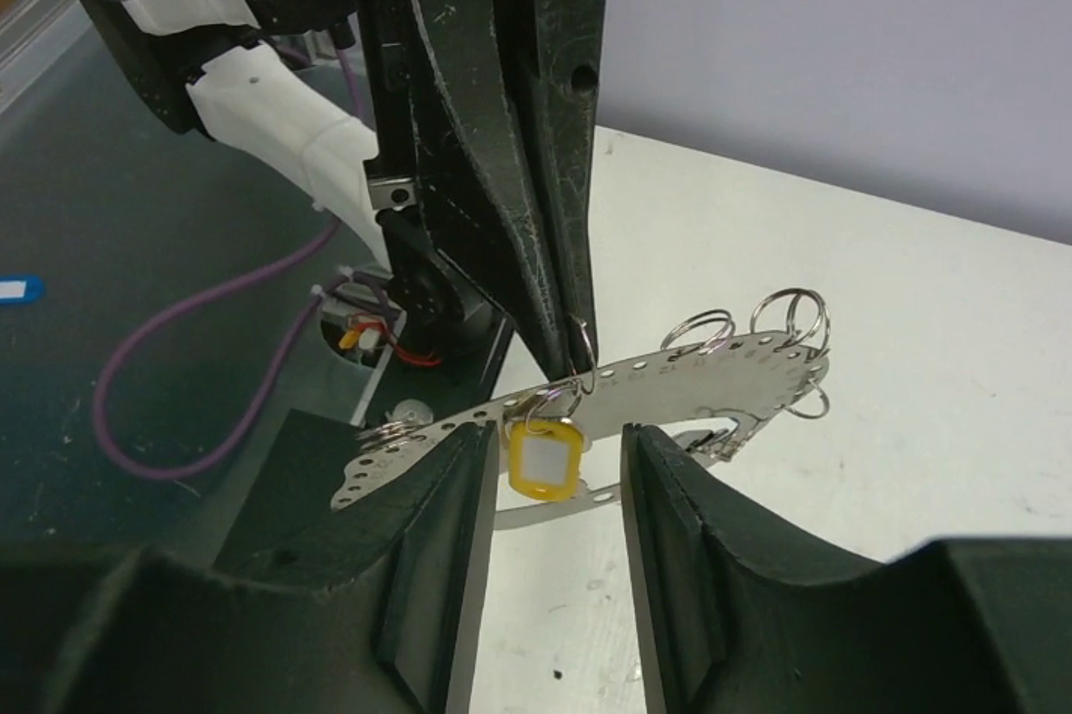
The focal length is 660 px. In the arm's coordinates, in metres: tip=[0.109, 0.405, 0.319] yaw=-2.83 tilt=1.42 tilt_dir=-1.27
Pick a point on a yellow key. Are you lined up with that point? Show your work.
Yellow key: pixel (546, 448)
Where the gripper would land if lowered straight down: (517, 640)
Gap right in the picture ~ 0.000 m
Gap up in the picture ~ 0.013 m
Picture right, in the arm's axes = (cos(yaw), sin(yaw)) = (cos(-2.83), sin(-2.83)) = (-0.952, -0.307)
Picture up, in the arm's axes = (-sin(yaw), cos(yaw)) = (0.307, -0.952)
Move = gap right * picture right + gap up * picture up = 0.000 * (-0.952, -0.307) + 0.013 * (0.307, -0.952) = (0.004, -0.012) m
Goal = tip + move = (0.109, 0.405) + (0.004, -0.012) = (0.113, 0.393) m
Length of the move = sqrt(0.004**2 + (-0.012)**2) = 0.013 m
Lined up (within 0.02 m)? 0.013 < 0.02, so yes
